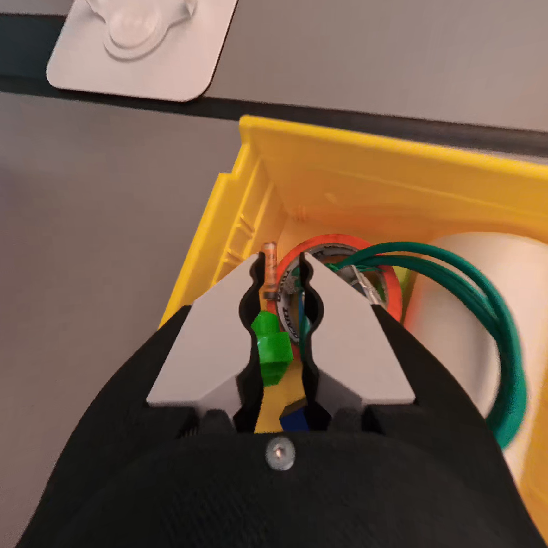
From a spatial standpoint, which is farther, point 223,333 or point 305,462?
point 223,333

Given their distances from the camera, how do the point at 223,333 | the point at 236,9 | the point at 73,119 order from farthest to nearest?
1. the point at 73,119
2. the point at 236,9
3. the point at 223,333

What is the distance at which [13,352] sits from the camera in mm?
276

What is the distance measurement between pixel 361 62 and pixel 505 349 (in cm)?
27.6

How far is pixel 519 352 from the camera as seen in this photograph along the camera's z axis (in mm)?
101

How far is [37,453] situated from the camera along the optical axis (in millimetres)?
250

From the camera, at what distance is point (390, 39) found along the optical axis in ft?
0.80

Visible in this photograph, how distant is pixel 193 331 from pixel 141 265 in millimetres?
208

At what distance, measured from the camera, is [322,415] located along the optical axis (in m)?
0.17

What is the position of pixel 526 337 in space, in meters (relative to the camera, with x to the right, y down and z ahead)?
(0.127, 0.032, 0.122)

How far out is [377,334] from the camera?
0.264 ft

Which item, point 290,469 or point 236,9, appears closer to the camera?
point 290,469

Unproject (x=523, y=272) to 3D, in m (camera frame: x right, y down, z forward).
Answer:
(0.128, 0.000, 0.124)

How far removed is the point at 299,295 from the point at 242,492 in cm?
15.2

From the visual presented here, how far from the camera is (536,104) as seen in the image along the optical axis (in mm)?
205

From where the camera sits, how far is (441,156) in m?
0.12

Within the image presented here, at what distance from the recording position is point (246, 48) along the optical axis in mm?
277

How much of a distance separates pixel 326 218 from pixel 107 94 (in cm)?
30.6

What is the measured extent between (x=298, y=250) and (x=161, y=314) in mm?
147

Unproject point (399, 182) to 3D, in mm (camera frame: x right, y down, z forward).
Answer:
(71, -51, 141)

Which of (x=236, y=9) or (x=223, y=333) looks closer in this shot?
(x=223, y=333)

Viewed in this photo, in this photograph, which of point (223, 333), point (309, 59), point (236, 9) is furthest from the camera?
point (236, 9)

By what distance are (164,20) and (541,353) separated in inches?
17.81
